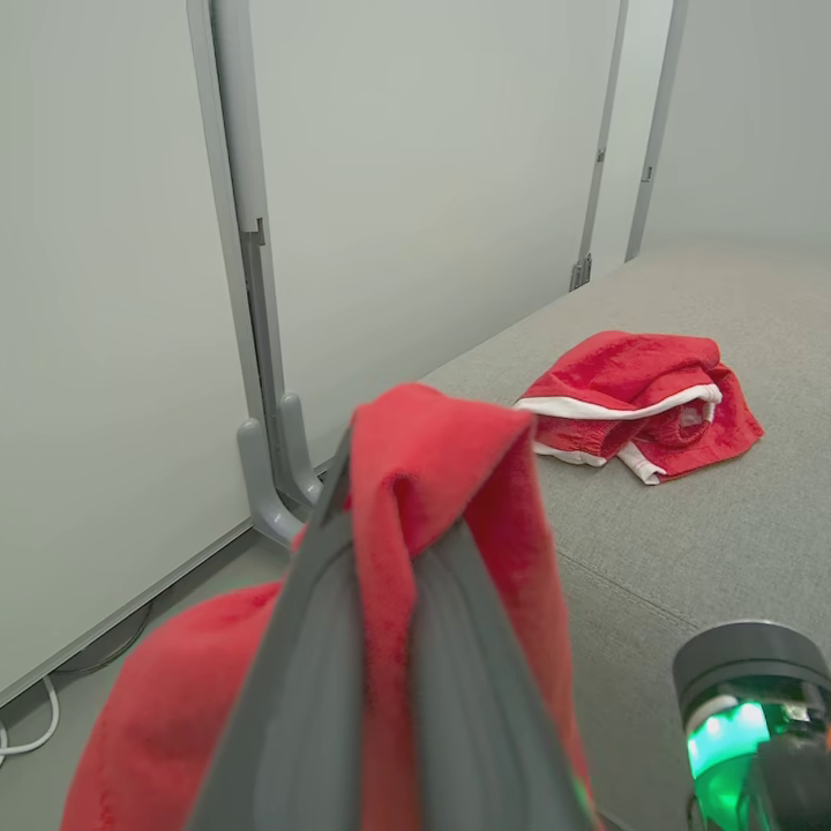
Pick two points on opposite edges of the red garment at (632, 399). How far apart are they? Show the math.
True size ≈ 14.0 cm
Endpoints: (608, 331), (661, 480)
Apparent size = √((661 - 608)² + (480 - 331)²) = 158 px
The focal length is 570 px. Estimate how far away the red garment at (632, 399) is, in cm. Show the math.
Depth = focal length × true size / apparent size = 570 × 14.0 / 158 = 50.5 cm
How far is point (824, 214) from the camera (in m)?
1.120
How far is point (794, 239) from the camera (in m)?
1.179
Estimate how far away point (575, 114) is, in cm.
124.2
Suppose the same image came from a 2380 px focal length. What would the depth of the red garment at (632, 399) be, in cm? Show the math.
Depth = focal length × true size / apparent size = 2380 × 14.0 / 158 = 210.9 cm
